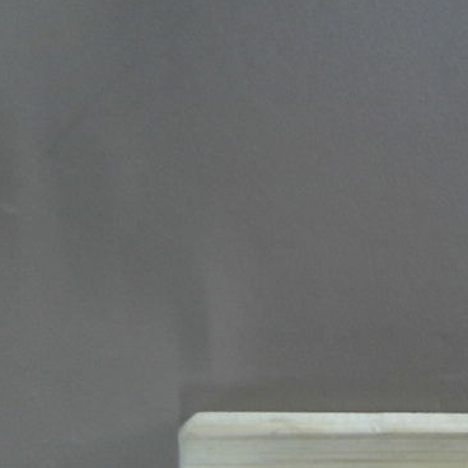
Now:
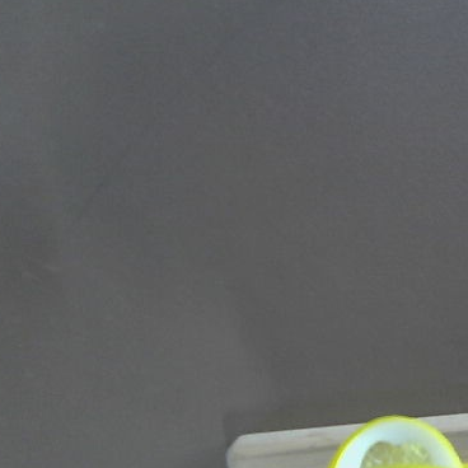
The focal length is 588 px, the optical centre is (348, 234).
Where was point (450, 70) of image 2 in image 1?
out of view
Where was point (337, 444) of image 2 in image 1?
[301, 433]
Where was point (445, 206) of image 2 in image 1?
[451, 186]
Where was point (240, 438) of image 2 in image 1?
[197, 415]
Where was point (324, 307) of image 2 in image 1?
[306, 281]
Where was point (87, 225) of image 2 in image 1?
[51, 160]
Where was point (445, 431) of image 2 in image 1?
[422, 431]
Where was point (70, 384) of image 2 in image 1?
[14, 334]
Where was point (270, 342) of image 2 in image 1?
[241, 313]
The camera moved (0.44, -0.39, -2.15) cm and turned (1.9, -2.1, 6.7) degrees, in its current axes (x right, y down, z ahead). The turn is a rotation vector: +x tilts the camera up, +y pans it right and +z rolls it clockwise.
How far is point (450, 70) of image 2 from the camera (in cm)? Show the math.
Same point in image 1: out of view, so can't triangulate
Estimated depth ~ 22.9 cm
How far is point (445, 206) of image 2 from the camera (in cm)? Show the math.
Same point in image 1: (451, 186)
Lens distortion: small
Without the rotation = (451, 186) rotated by (-1.9, 2.1, -6.7) degrees = (468, 192)
Disparity in x = 468 - 445 = 23 px
Pixels from centre = 468 - 348 = 120 px
Depth = (focal length * move right - pixels from centre * move ahead) / disparity = (588 * 0.44 - 120 * (-2.15)) / 23 = (258.72 - (-258)) / 23 = 516.72 / 23 = 22.5 cm
